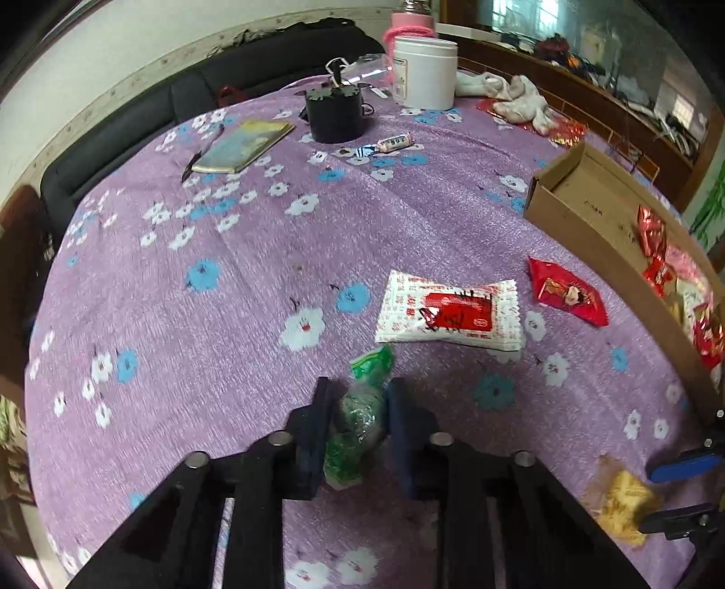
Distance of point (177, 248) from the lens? About 18.6 centimeters.
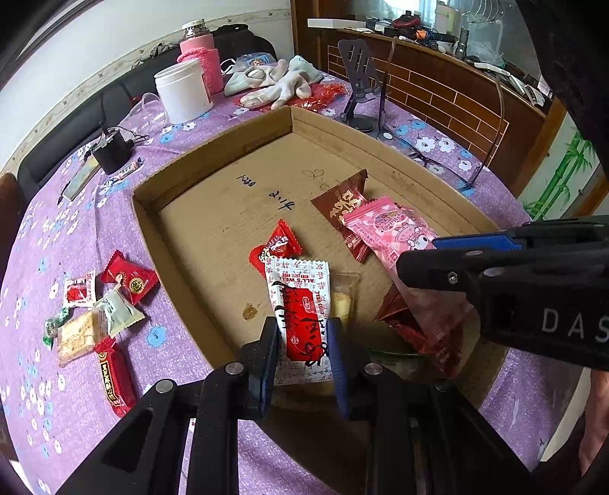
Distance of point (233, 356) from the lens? About 13.5 centimeters.
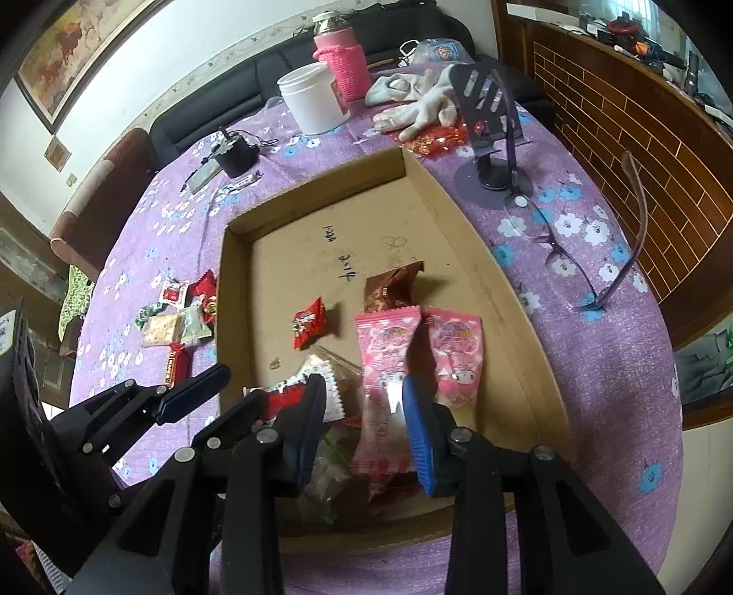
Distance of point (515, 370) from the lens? About 16.4 centimeters.
